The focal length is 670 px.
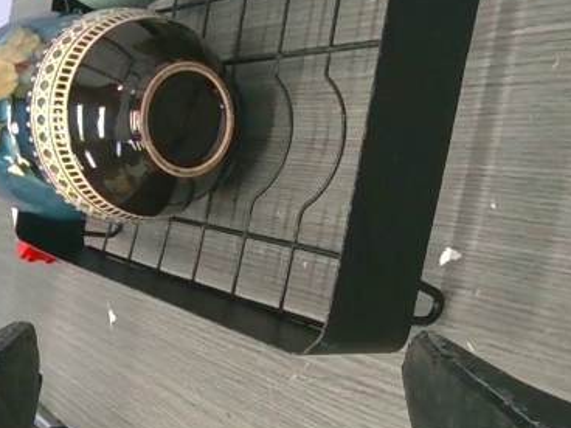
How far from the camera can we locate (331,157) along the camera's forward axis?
33.3 cm

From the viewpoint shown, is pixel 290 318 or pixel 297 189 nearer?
pixel 290 318

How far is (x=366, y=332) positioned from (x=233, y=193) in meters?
0.16

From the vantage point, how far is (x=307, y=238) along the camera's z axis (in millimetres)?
338

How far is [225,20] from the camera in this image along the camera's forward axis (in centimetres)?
39.4

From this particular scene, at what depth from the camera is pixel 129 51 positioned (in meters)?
0.31

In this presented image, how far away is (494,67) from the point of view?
0.28 metres

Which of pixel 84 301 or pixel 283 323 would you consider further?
pixel 84 301

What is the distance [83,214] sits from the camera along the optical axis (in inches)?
14.58

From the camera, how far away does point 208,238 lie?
0.40 meters

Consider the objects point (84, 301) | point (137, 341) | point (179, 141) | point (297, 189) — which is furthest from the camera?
point (84, 301)

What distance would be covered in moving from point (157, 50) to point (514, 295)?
0.613 feet

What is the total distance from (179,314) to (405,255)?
0.20 meters

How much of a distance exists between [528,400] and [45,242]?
383 millimetres

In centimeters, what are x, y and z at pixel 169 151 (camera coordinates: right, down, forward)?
(-5.4, -2.9, 30.9)

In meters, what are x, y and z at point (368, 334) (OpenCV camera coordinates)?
(0.030, 0.044, 0.246)

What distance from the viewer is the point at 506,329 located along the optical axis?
25.6cm

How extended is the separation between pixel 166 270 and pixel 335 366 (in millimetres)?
154

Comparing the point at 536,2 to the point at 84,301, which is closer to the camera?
the point at 536,2

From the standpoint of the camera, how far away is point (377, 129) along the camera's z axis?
0.770 feet

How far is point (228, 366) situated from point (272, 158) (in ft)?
0.39

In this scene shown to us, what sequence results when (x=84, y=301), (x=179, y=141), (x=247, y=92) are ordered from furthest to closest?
(x=84, y=301), (x=247, y=92), (x=179, y=141)

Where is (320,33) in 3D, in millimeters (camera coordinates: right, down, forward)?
(16, -87, 333)
